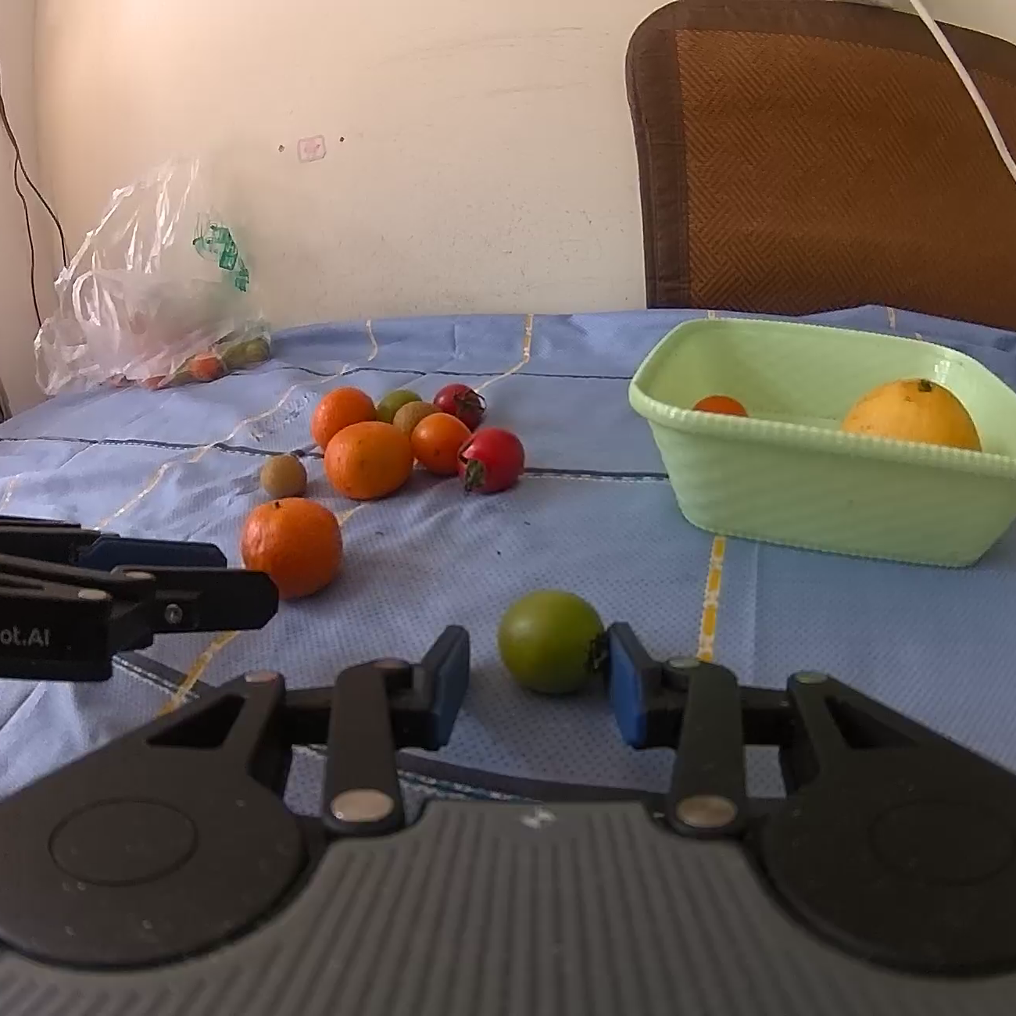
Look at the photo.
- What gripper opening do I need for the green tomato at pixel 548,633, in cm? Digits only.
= 2.3
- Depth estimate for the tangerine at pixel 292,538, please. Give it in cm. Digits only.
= 18.7
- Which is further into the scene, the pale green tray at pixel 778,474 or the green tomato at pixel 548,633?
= pale green tray
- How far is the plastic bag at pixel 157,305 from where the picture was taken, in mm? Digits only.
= 461
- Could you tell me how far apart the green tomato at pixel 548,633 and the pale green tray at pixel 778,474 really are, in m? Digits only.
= 0.099
